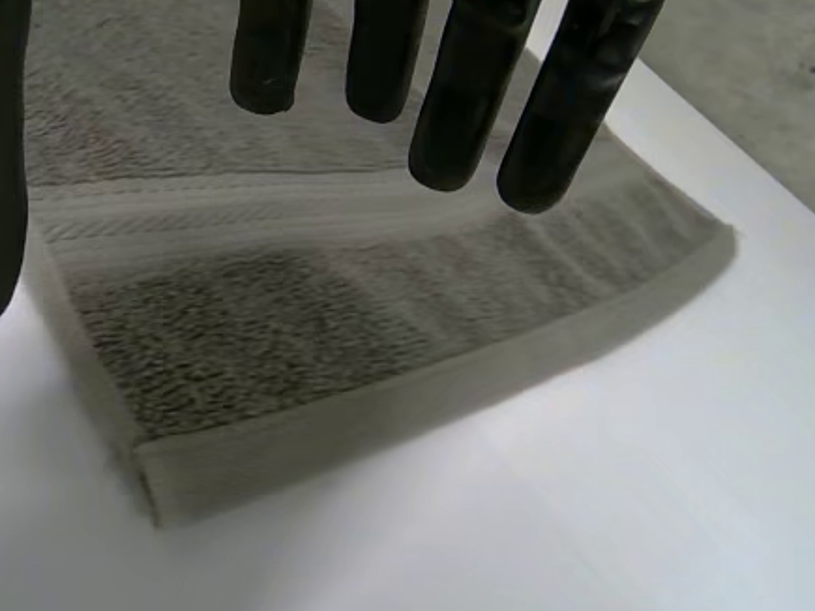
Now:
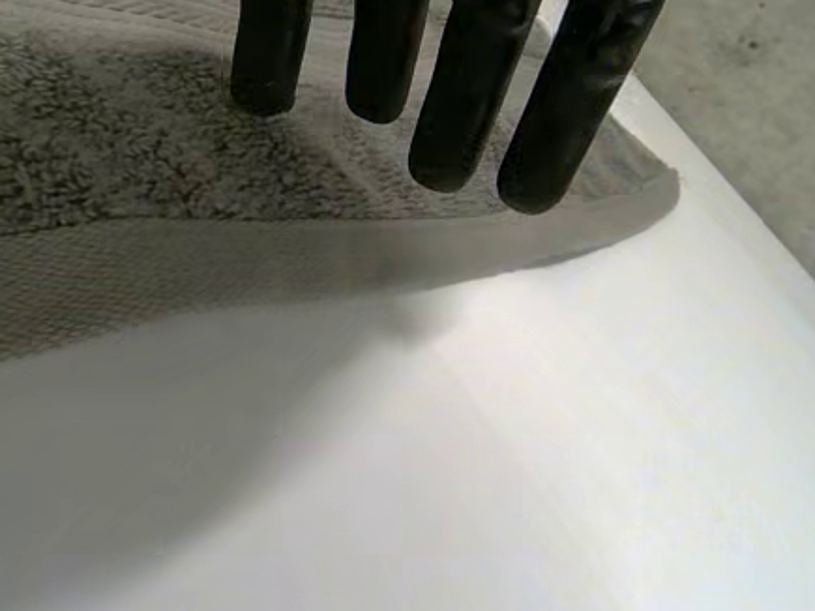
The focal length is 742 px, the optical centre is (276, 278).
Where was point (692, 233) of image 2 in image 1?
[755, 280]
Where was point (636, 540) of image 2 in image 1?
[687, 602]
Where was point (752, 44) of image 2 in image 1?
[813, 69]
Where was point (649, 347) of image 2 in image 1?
[702, 417]
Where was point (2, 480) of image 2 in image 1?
[216, 609]
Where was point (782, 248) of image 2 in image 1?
out of view
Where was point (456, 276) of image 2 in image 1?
[520, 389]
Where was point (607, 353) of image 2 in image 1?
[660, 432]
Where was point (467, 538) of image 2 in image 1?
out of view
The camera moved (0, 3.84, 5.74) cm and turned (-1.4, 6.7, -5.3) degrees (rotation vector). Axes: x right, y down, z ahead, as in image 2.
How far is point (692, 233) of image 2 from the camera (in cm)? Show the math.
Same point in image 1: (755, 280)
Lens distortion: small
Corrected for the turn = (755, 280) rotated by (1.4, -6.7, 5.3) degrees = (639, 300)
Parallax in y = 300 − 233 = 67 px
Pixels from centre = 300 − 278 = 22 px
Depth = (focal length × move down − pixels from centre × move ahead) ÷ parallax = (742 × 3.84 − 22 × 5.74) ÷ 67 = (2849.28 − 126.28) ÷ 67 = 2723 ÷ 67 = 40.6 cm
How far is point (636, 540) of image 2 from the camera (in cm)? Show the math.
Same point in image 1: (687, 602)
Lens distortion: small
Corrected for the turn = (687, 602) rotated by (1.4, -6.7, 5.3) degrees = (548, 595)
Parallax in x = 548 − 636 = -88 px
Pixels from centre = 548 − 276 = 272 px
Depth = (focal length × move right − pixels from centre × move ahead) ÷ parallax = (742 × 0 − 272 × 5.74) ÷ (-88) = (0 − 1561.28) ÷ (-88) = -1561.28 ÷ (-88) = 17.7 cm
